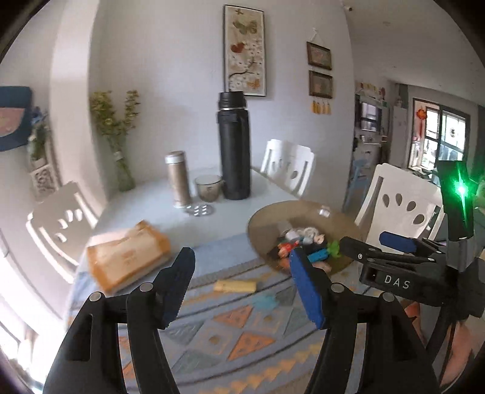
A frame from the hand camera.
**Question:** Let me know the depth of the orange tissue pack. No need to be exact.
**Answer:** Close to 33 cm.

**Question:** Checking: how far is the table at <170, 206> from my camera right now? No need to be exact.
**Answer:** Depth: 67 cm.

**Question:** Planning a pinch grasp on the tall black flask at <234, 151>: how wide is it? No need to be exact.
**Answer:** Just about 11 cm.

